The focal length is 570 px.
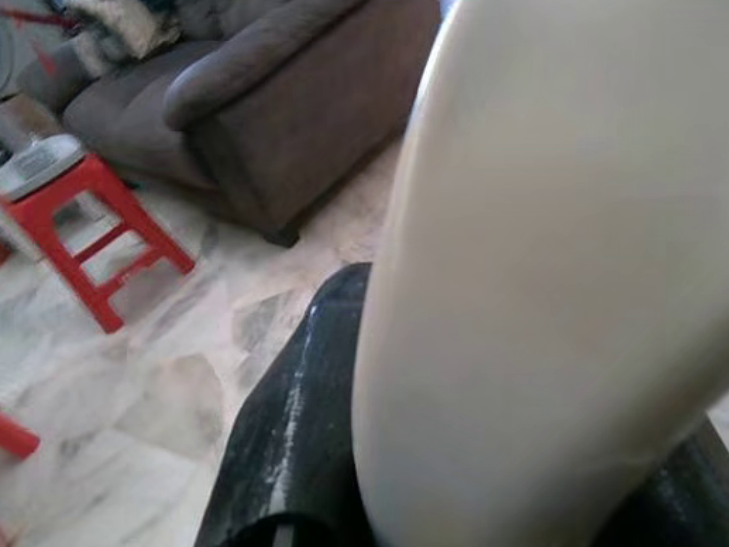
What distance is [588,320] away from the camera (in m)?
0.06

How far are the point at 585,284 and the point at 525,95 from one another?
22 mm

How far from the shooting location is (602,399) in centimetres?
6.0

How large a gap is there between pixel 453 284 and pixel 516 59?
26 millimetres

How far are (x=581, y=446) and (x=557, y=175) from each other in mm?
30

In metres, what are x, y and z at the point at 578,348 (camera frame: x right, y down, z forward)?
(0.023, 0.008, 0.060)

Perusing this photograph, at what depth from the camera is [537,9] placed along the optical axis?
0.204 ft

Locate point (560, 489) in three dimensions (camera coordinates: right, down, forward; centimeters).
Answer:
(2.3, 2.5, 6.5)

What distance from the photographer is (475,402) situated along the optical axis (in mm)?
66

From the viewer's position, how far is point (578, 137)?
6.0 cm

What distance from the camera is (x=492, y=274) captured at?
0.209 feet

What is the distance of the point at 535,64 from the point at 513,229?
1.8 cm

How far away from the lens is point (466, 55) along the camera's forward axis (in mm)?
66

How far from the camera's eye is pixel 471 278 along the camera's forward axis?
6.5 centimetres

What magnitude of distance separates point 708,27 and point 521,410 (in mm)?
45

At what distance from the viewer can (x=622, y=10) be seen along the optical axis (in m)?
0.06

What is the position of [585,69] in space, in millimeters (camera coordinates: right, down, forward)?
(24, -22, 61)
